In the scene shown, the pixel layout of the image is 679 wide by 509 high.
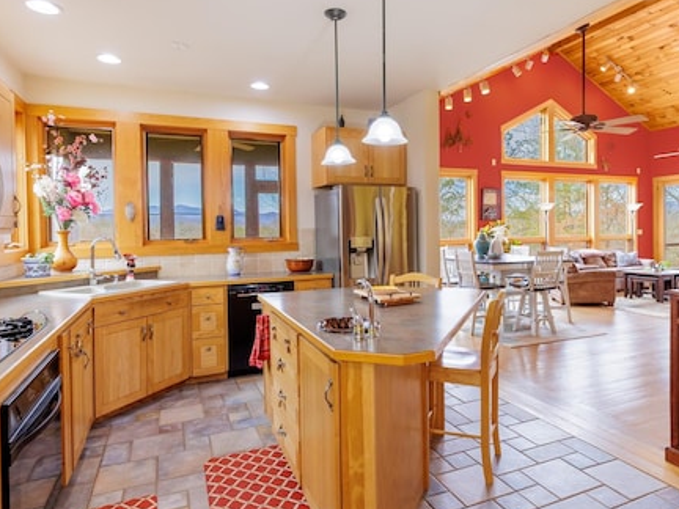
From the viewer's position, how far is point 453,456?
2550 mm

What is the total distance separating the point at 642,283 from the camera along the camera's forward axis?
7.63 metres

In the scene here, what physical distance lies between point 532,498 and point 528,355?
2.43 meters

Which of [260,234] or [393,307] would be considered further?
[260,234]

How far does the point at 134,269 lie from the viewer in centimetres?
389

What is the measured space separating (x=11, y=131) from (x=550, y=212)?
27.4 ft

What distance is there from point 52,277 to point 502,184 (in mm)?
7019

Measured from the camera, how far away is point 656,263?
859cm

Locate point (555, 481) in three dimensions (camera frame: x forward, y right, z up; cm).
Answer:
(225, 110, -114)

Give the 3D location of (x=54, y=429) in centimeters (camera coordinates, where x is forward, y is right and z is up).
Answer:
(202, -119, -73)

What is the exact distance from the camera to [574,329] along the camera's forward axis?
539cm

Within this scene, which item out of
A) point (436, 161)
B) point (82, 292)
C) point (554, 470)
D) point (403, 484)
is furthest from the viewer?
point (436, 161)

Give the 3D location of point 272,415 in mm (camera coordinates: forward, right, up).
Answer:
(2826, -395, -976)

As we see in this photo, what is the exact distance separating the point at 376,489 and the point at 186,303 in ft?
8.75

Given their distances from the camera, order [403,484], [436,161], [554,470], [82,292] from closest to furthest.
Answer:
[403,484], [554,470], [82,292], [436,161]

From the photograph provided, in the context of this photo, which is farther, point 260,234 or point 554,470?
point 260,234

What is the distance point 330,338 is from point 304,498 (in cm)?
101

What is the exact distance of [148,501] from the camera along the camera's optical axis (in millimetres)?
2289

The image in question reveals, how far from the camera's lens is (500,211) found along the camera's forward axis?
805cm

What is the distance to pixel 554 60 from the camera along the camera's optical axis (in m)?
8.45

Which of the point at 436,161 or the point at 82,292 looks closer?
the point at 82,292

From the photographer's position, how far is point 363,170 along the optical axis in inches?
176

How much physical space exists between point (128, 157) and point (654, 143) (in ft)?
33.5
